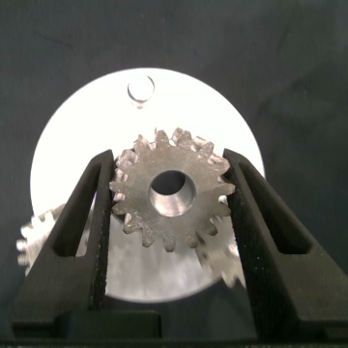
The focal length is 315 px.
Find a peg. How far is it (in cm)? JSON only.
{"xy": [140, 91], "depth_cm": 15.4}
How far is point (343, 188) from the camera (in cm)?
18.7
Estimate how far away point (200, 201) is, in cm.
10.3
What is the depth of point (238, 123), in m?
0.180
